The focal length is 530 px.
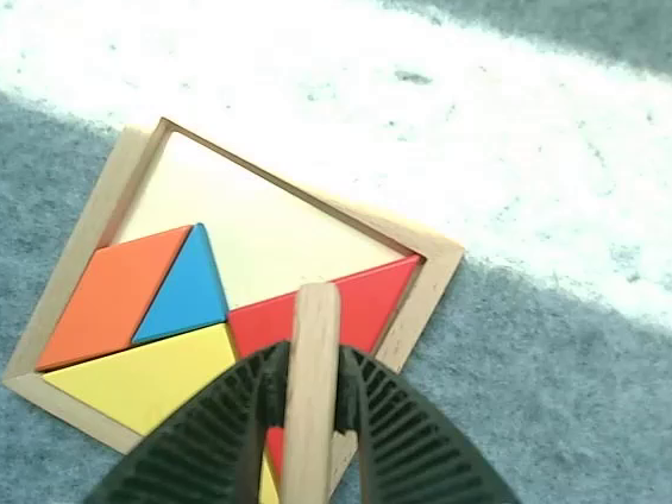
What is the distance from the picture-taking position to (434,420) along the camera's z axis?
0.098 metres

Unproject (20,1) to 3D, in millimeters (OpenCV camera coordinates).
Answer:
(-115, -92, 199)

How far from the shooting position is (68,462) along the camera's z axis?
0.651ft

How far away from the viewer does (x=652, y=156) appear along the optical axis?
7.11 inches

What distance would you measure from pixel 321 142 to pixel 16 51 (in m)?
0.117

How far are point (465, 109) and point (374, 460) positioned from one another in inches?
5.23

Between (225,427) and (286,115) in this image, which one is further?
(286,115)

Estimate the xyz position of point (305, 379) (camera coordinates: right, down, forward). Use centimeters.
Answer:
(-0.7, 2.8, 11.6)

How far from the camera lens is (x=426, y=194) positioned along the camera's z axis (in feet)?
0.614

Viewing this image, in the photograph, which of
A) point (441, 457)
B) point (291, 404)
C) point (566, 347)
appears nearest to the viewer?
point (441, 457)

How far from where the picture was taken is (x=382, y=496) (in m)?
0.083

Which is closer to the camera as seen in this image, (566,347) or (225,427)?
(225,427)

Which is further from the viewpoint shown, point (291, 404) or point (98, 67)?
point (98, 67)

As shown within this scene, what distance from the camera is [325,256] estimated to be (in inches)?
7.38

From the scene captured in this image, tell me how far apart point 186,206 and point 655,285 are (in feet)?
0.540

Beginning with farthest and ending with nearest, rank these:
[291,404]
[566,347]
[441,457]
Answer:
[566,347] → [291,404] → [441,457]

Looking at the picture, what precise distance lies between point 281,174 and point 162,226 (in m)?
0.046

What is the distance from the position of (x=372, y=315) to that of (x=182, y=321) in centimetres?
6.6

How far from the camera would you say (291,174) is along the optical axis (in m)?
0.190

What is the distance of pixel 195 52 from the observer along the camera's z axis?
0.635 feet

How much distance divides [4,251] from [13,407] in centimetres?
5.7

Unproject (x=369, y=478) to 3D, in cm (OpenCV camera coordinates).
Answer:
(0.5, 3.7, 8.6)

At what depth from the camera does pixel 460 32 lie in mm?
186
